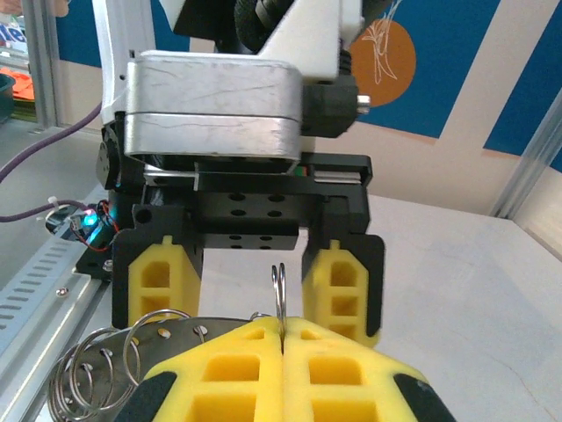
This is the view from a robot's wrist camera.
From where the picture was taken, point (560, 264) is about 63.4 centimetres away.
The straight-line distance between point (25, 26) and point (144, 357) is 70.2 centimetres.
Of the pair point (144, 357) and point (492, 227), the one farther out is point (492, 227).
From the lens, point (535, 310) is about 48.8 centimetres away.
